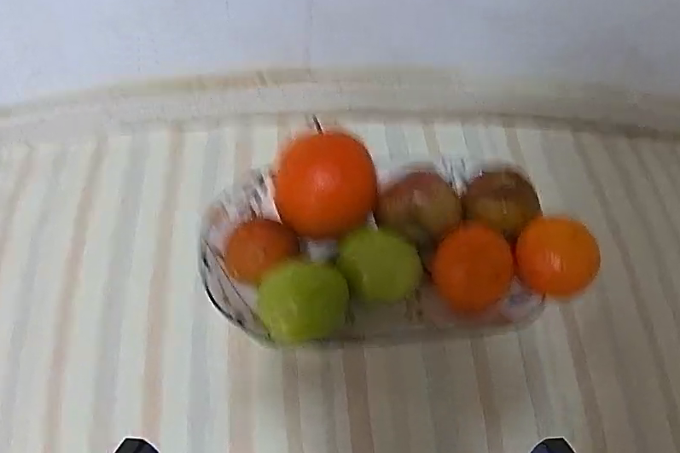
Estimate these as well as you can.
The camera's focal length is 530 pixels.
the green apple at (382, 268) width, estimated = 0.05 metres.
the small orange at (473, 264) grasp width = 0.06 metres.
